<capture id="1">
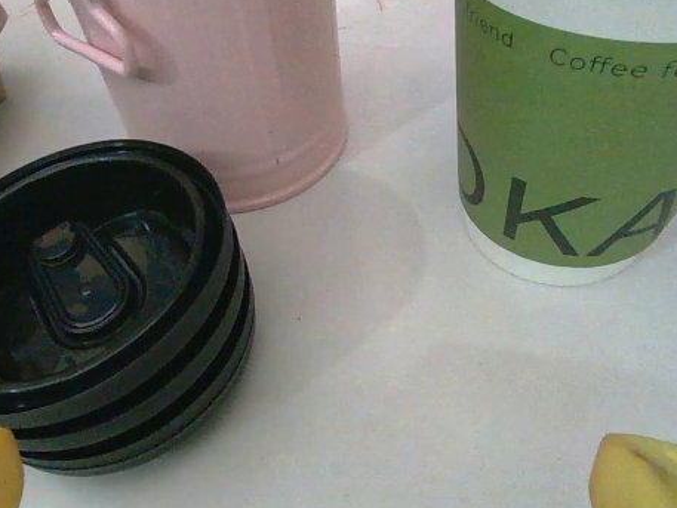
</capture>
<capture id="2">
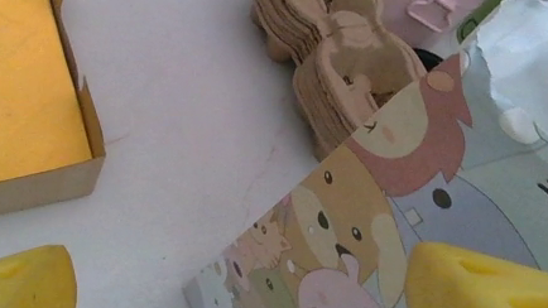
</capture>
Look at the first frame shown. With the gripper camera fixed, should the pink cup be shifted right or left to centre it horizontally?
Right
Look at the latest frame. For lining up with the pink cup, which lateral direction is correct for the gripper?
Right
